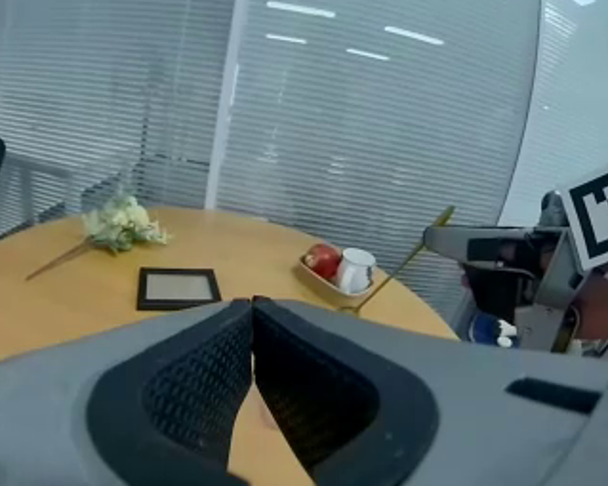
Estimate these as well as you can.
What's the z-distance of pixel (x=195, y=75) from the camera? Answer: 0.713 metres.
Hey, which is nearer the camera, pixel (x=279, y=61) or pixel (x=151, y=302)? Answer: Pixel (x=151, y=302).
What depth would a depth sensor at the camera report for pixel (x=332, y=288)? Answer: 0.613 metres.
